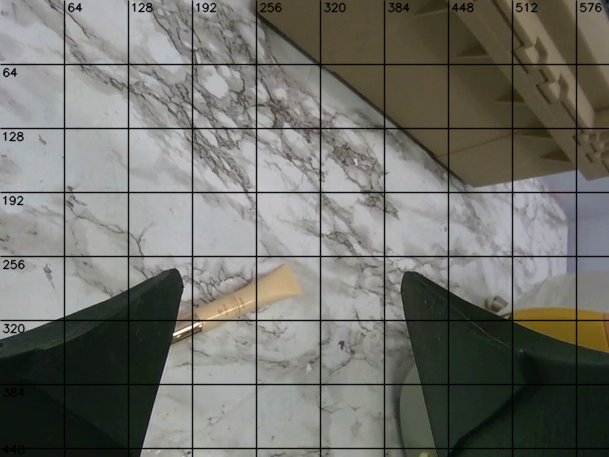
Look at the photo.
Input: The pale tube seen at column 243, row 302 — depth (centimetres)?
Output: Approx. 28.6 cm
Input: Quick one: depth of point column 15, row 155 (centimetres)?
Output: Approx. 22.4 cm
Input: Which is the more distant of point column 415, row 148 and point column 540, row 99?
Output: Point column 415, row 148
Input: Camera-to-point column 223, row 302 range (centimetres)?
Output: Approx. 27.9 cm
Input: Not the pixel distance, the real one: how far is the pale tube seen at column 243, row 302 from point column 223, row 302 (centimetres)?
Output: Approx. 1.6 cm
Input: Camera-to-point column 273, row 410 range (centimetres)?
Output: Approx. 31.2 cm
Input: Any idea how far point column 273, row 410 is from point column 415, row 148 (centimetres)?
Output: Approx. 36.5 cm
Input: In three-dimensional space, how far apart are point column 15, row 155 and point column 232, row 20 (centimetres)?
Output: Approx. 21.5 cm
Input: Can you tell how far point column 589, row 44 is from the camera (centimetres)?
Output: Approx. 30.5 cm
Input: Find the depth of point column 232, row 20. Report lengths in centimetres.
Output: Approx. 33.7 cm
